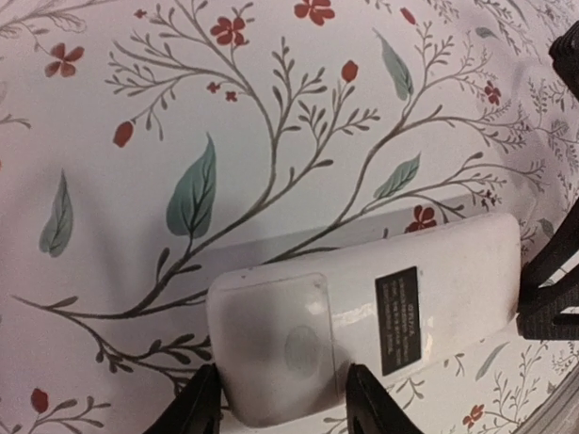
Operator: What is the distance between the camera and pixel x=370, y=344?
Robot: Its depth is about 3.8 in.
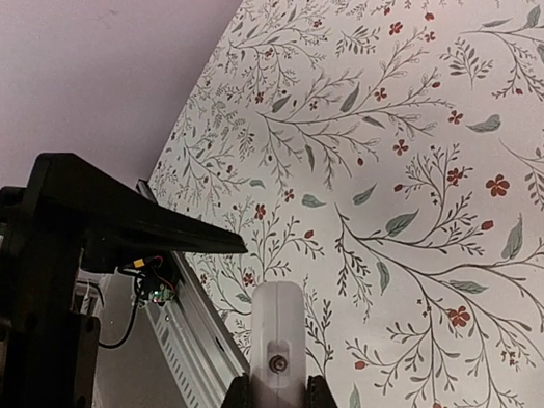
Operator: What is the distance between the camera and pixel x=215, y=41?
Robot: Its depth is about 25.5 in.
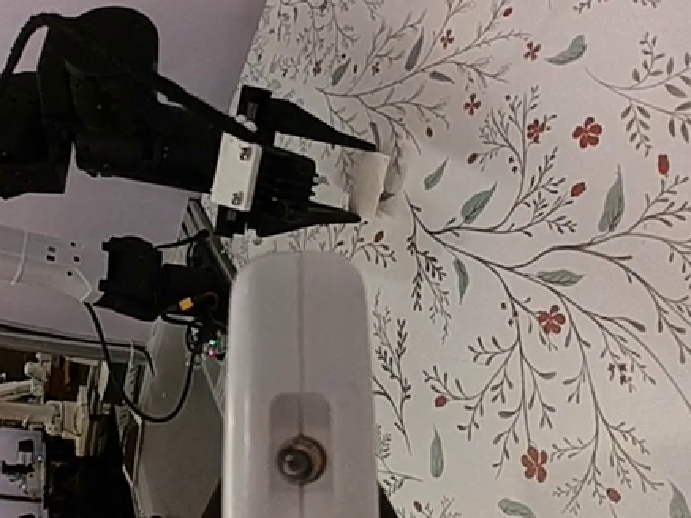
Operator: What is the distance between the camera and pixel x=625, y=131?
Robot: Its depth is about 9.2 in.
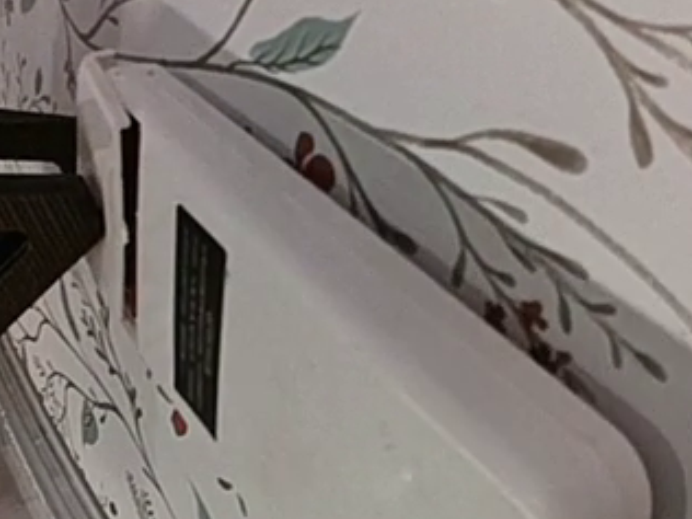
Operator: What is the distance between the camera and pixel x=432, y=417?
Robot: Its depth is about 3.0 in.
